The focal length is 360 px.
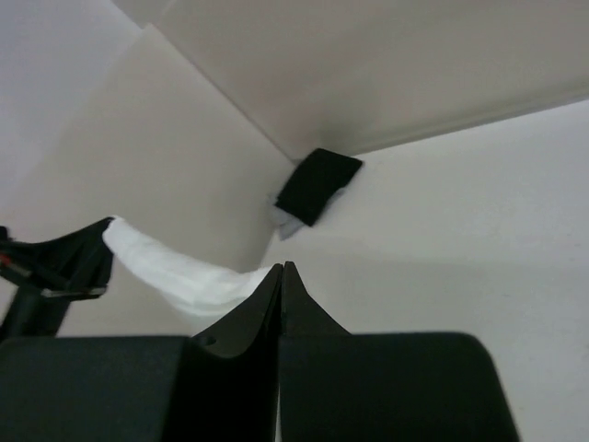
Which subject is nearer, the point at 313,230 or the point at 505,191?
the point at 505,191

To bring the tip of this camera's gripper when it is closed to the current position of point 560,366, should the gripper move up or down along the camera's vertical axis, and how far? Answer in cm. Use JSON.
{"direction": "down", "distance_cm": 15.9}

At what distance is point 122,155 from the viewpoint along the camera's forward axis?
0.824 metres

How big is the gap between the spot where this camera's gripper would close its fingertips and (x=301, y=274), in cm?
71.6

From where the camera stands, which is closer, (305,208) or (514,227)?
(514,227)

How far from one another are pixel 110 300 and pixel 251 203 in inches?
18.07

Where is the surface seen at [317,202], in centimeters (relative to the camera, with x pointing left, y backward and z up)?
(-5.3, -91.8, 5.6)

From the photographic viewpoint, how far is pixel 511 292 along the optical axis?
53.0 centimetres

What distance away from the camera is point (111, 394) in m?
0.031

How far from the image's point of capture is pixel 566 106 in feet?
2.074

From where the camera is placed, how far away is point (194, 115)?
957 millimetres

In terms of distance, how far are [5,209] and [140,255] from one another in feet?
1.709

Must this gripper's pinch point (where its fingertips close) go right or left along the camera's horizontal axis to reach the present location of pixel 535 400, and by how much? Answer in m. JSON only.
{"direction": "right", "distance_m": 0.303}

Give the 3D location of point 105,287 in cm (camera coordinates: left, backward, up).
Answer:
(22.2, -41.9, -7.4)

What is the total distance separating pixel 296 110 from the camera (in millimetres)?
968

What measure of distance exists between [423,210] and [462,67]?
280mm

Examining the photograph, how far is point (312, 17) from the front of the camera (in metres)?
0.704

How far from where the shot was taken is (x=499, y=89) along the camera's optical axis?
2.274ft

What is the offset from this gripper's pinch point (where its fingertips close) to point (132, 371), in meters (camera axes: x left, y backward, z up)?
(0.010, 0.117, 0.006)

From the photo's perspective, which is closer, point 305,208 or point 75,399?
point 75,399

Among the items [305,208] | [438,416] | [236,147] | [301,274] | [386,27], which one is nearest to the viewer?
[438,416]

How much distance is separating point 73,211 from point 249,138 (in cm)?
52.3

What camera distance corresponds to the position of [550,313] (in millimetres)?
483

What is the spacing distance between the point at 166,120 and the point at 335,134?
44.4 cm

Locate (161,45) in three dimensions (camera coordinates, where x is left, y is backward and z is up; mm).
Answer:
(336, -897, 447)

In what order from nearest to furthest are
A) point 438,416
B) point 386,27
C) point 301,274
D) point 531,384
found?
1. point 438,416
2. point 531,384
3. point 386,27
4. point 301,274

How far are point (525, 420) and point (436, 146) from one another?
53.9 cm
